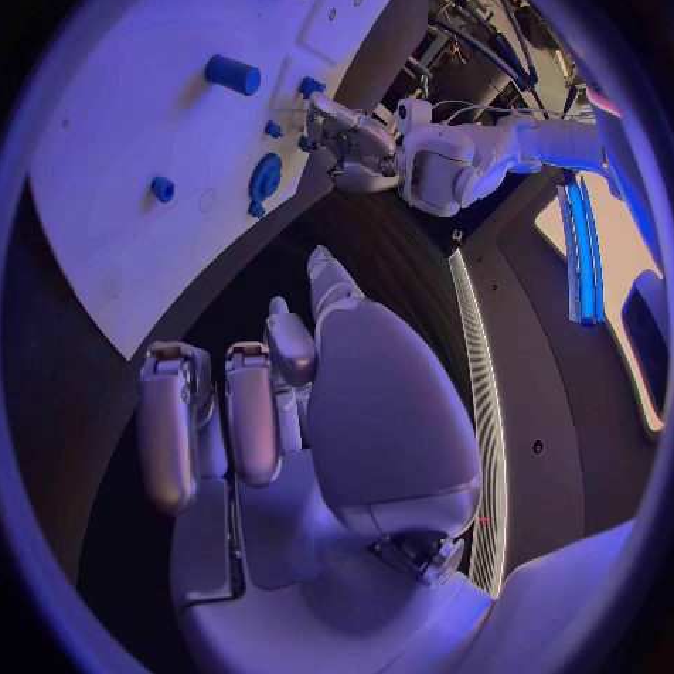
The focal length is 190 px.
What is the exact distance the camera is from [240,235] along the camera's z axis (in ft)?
0.878

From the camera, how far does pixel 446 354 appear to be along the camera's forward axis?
4.518ft

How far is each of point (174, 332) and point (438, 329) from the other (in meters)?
1.610

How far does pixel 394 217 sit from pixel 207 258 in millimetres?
2086

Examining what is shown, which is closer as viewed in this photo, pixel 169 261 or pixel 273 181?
pixel 169 261

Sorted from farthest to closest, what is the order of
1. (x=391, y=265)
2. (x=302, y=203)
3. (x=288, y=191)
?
(x=391, y=265) > (x=302, y=203) > (x=288, y=191)

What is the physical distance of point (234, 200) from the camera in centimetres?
20.0

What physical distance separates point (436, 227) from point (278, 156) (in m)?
3.040

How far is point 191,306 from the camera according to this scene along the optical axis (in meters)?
0.248

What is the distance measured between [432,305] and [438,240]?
1632 millimetres

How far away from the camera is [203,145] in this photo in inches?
4.05

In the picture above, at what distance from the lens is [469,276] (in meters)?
2.230

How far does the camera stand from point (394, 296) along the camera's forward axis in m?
1.184

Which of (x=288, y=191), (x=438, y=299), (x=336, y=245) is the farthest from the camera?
(x=438, y=299)

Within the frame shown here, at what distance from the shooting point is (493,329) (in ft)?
5.149

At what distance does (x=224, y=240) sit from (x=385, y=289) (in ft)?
3.408

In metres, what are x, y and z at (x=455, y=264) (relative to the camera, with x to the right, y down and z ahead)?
(1.824, -0.894, 2.549)

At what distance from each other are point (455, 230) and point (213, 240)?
10.997 ft

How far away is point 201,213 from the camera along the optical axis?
156 millimetres

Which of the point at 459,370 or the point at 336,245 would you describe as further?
the point at 459,370

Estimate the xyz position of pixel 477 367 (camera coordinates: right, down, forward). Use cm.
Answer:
(132.7, 23.0, 151.6)

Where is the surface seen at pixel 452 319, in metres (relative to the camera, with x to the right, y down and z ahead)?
(1.174, -0.142, 1.746)

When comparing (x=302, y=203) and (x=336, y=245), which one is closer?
(x=302, y=203)
